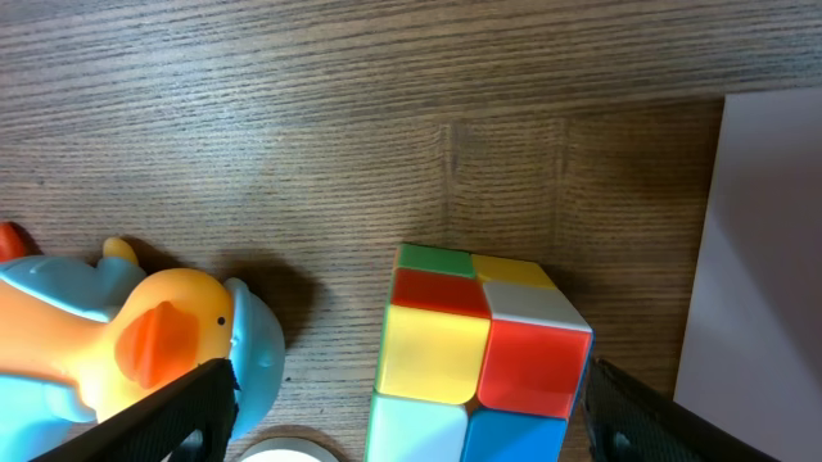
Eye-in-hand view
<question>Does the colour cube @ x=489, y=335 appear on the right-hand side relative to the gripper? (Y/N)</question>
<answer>Y</answer>
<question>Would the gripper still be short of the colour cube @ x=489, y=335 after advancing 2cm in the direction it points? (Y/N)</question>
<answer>N</answer>
